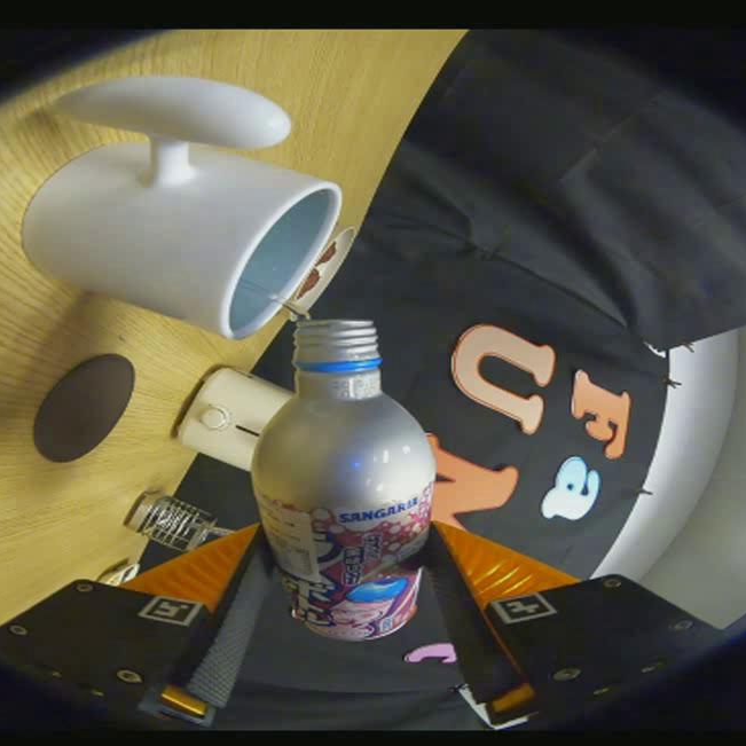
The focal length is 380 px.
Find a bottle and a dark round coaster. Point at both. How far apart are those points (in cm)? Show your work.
Bottle: at (345, 456), depth ≈ 10.4 cm
Dark round coaster: at (80, 410), depth ≈ 19.7 cm
Difference in the image plane ≈ 16.6 cm
Depth difference = 19.7 - 10.4 = 9.3 cm
Straight-line distance = sqrt(difference in the image plane^2 + depth difference^2) = sqrt(16.6^2 + 9.3^2) = 19.0 cm
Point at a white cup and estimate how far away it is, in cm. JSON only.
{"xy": [177, 227], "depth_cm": 8.4}
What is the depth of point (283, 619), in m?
0.709
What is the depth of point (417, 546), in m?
0.122
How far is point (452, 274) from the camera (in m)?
0.851
